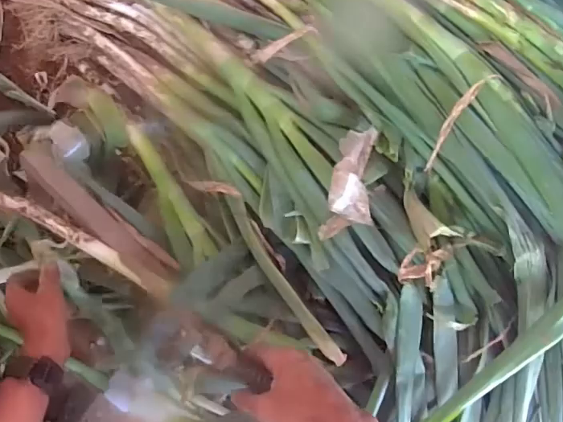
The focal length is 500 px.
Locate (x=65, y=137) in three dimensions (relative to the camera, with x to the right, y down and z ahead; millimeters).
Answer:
(-280, -102, 604)

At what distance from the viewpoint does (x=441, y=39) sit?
0.47 m

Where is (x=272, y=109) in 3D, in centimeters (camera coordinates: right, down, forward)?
(-0.8, -11.3, 54.8)

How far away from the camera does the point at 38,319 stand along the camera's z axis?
18.22 inches

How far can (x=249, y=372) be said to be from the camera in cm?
45.3

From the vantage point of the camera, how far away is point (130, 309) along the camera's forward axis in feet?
2.75

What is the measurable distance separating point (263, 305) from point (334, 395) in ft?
0.69

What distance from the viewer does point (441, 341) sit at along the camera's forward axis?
0.50 m

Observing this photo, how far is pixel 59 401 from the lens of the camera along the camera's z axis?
1.420 ft

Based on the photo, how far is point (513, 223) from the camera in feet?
1.40

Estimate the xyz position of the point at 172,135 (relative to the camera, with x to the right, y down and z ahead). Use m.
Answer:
(-0.144, -0.103, 0.651)

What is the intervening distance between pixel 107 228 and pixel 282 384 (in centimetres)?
29.1

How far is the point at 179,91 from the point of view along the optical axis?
59.5cm

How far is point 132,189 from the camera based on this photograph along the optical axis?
0.95 meters
